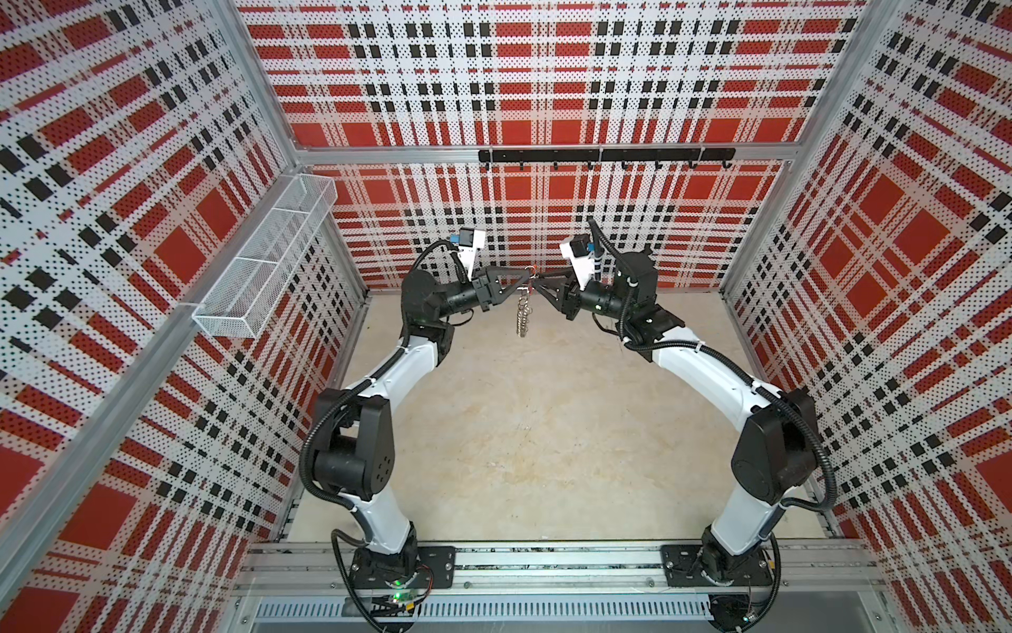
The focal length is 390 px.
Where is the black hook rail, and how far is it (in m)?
(556, 155), 0.910 m
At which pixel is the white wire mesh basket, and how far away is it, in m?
(311, 196), 0.937 m
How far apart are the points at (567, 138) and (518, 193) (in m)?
0.19
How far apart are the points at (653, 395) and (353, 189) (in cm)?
95.2
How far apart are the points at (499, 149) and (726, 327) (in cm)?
82.0
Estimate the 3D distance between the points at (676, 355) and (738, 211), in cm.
71.5
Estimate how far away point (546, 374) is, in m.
1.05
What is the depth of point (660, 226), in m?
1.13
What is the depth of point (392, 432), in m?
0.52
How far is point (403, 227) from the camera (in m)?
1.11
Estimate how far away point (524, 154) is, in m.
0.91
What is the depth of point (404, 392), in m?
0.59
